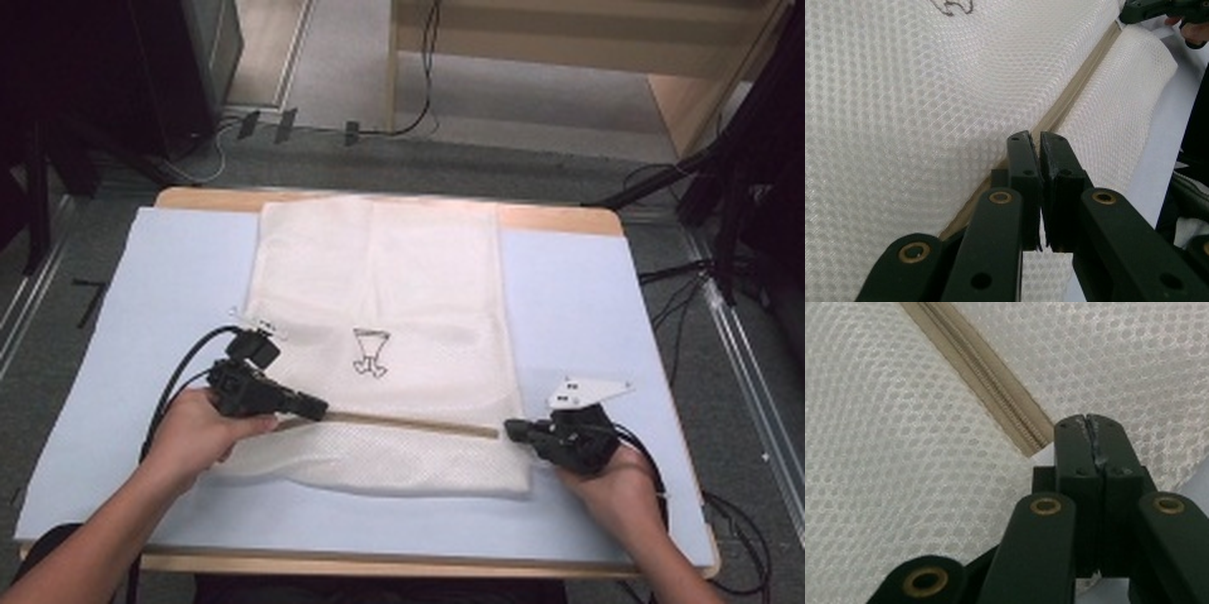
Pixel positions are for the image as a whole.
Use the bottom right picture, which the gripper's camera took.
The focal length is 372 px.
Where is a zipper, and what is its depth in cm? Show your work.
Pixel: (959, 342)
Edges: (937, 346), (967, 321)
Span in pixels = √((967 − 937)² + (346 − 321)²) = 39 px
Actual span ≈ 1.3 cm
Depth = focal length × actual span ÷ span in pixels = 372 × 1.3 ÷ 39 = 12.4 cm
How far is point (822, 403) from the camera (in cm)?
10.9
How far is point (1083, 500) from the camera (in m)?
0.073
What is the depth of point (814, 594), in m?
0.085
